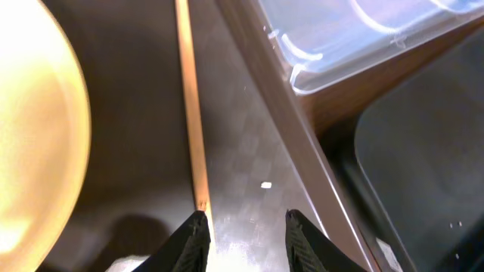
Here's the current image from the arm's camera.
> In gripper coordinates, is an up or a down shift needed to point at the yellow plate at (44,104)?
up
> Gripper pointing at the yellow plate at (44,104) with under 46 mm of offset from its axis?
no
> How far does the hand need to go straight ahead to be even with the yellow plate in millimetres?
38 mm
